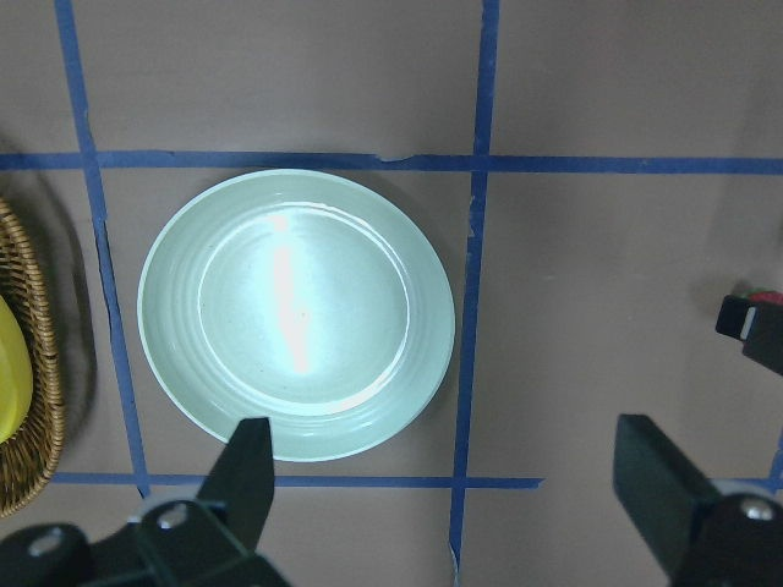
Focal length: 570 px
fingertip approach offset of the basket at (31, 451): 20.7 cm
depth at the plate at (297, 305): 37.3 cm
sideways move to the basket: Left 27.1 cm
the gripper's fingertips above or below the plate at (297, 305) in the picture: Below
